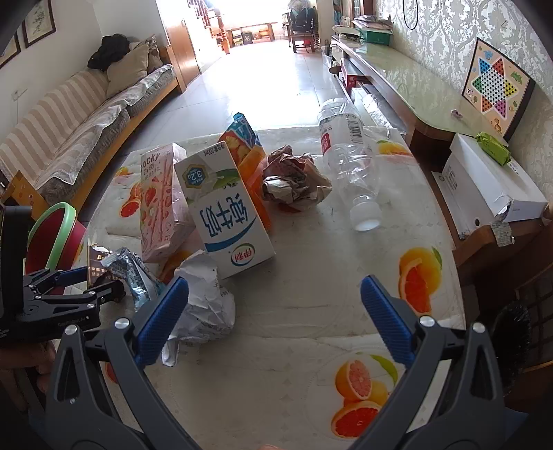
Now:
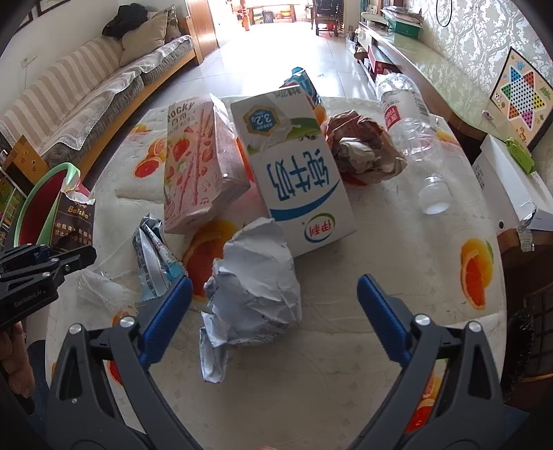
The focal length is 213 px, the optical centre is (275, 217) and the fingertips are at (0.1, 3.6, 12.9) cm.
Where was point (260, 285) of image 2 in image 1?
[195, 297]
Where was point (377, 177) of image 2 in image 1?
[306, 204]
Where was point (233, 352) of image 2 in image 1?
[187, 348]
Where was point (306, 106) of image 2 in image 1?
[229, 159]
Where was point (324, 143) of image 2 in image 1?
[243, 187]
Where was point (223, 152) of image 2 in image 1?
[177, 200]
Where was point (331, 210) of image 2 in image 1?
[251, 240]
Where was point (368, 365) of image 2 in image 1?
[298, 365]
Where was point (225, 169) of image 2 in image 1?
[177, 214]
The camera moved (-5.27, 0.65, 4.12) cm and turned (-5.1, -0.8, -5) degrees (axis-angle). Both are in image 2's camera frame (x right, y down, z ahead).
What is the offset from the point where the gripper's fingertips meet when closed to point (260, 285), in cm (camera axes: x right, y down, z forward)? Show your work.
Match in image 1: (195, 297)
Lens distortion: too large to triangulate
Depth: about 10.0 cm
Right of the camera = (x - centre x) * depth / focal length = (260 - 275) * 10.0 / 213 = -0.7 cm
Down from the camera = (y - centre y) * depth / focal length = (285 - 217) * 10.0 / 213 = 3.2 cm
Offset = (right, down, depth) - fingertips = (-0.7, 3.2, 10.0) - (0.1, 3.6, 12.9) = (-0.8, -0.4, -2.9) cm
Would the fingertips close on that exact spot? maybe
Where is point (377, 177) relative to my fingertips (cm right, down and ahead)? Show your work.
Match in image 1: (306, 204)
Lens distortion: too large to triangulate
Depth: about 16.6 cm
Right of the camera: about 8.8 cm
Down from the camera: about -3.4 cm
Offset = (right, down, depth) - fingertips = (8.8, -3.4, 16.6) - (0.1, 3.6, 12.9) = (8.7, -7.0, 3.7) cm
Would the fingertips close on that exact spot? no
